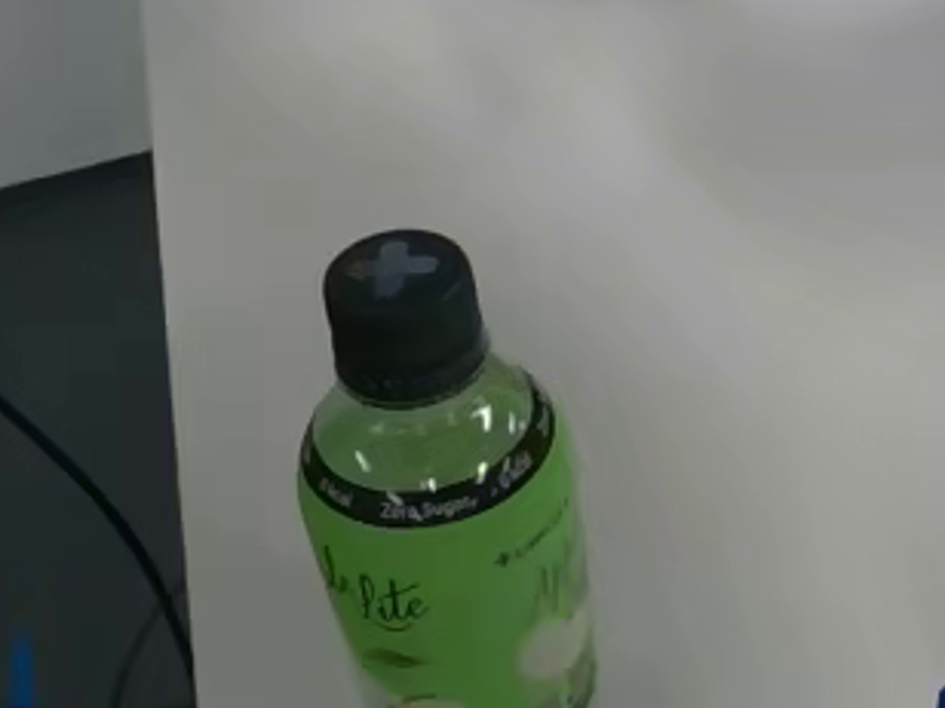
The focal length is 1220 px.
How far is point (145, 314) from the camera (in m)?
1.780
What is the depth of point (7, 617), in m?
1.394
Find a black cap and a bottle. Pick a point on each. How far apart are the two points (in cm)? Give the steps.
Black cap: at (394, 317), depth ≈ 22.7 cm
Bottle: at (446, 519), depth ≈ 24.7 cm
Difference in the image plane ≈ 4.1 cm
Depth difference = 24.7 - 22.7 = 2.0 cm
Straight-line distance = √(difference in the image plane² + depth difference²) = √(4.1² + 2.0²) = 4.6 cm
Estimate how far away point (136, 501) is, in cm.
150.7
